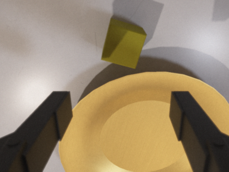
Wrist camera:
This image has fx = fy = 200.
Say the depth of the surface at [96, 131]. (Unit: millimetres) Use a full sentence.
The surface at [96, 131] appears at a camera distance of 219 millimetres.

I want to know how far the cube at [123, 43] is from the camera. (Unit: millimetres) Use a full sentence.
Judging by eye, the cube at [123, 43] is 152 millimetres from the camera.

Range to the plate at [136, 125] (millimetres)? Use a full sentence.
From the viewpoint of this photo, the plate at [136, 125] is 218 millimetres away.

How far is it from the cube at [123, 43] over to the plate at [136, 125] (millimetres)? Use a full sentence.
The direct distance between the cube at [123, 43] and the plate at [136, 125] works out to 102 millimetres.

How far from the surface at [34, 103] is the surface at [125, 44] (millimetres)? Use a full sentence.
The distance separating the surface at [125, 44] and the surface at [34, 103] is roughly 117 millimetres.

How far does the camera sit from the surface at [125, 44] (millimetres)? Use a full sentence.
Along the camera's viewing axis, the surface at [125, 44] is 152 millimetres out.

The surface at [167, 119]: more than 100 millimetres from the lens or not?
Yes.

